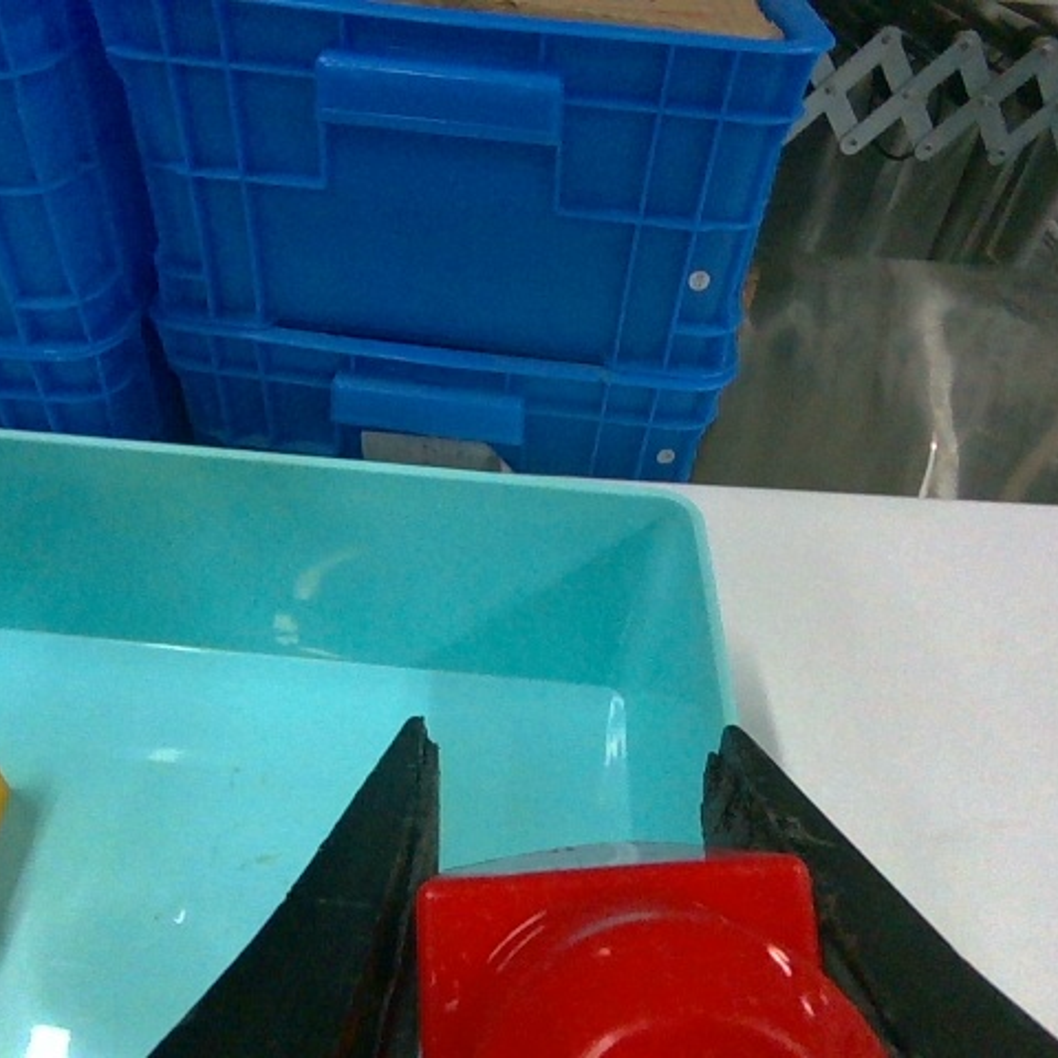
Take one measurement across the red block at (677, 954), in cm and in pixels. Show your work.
Real size: about 3.1 cm
Endpoints: (417, 954), (821, 954)
Size in the image = 821 - 417 = 404 px
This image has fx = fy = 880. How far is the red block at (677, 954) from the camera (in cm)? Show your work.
Depth = focal length * real size / size in the image = 880 * 3.1 / 404 = 6.8 cm
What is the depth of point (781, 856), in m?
0.074
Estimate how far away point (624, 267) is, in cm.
42.2
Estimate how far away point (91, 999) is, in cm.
26.4
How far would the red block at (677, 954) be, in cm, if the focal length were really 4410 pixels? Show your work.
Depth = focal length * real size / size in the image = 4410 * 3.1 / 404 = 33.8 cm
